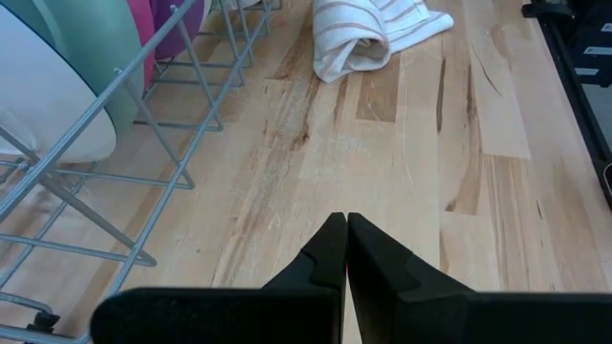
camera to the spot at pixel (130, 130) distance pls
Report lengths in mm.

Somewhere near 363 mm.

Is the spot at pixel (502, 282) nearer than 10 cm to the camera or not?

No

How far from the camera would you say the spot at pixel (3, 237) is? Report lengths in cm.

Maybe 28.1 cm.

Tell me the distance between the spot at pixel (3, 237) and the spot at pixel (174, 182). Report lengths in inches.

Somewhere around 6.4 in.

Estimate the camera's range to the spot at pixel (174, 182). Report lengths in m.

I'd estimate 0.286 m.

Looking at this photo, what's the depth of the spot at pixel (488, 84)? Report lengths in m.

Looks like 0.366 m.

